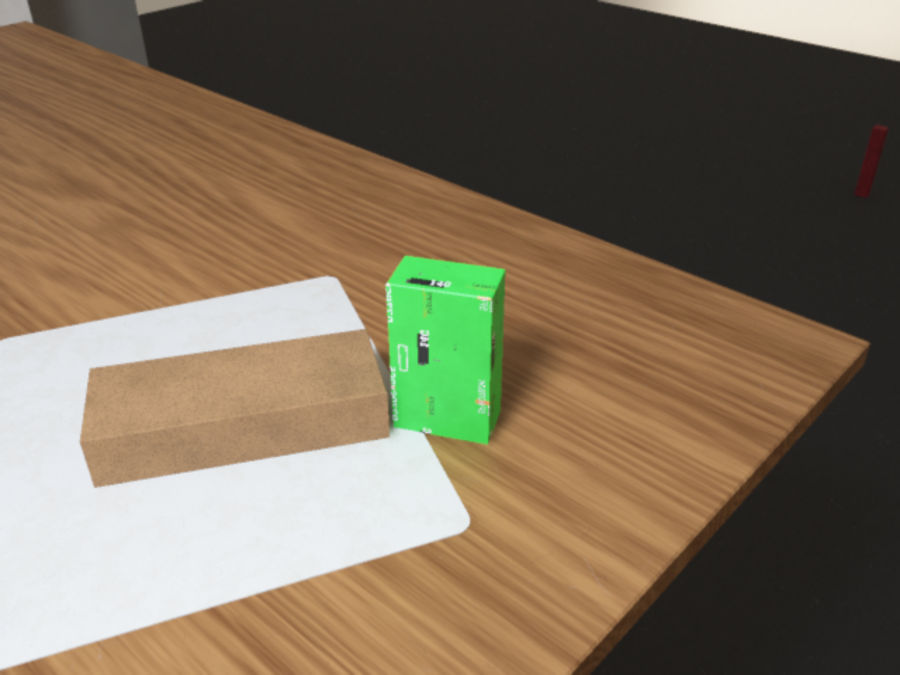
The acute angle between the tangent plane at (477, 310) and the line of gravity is 0°.
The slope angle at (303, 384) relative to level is 0°.
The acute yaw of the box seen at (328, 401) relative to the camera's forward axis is 76°.
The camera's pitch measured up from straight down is 55°.
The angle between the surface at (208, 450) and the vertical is 0°.
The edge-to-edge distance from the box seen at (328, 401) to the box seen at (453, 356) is 0.5 cm.
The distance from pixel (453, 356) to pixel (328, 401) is 10.0 cm.
